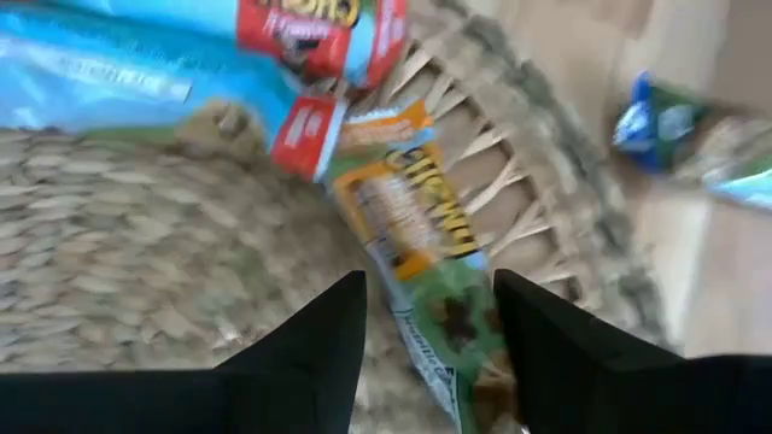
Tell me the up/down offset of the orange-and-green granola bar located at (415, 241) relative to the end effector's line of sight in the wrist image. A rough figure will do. I'd say 17 millimeters up.
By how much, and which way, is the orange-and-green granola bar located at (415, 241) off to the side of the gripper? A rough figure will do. Roughly 6 millimeters to the left for the orange-and-green granola bar located at (415, 241).
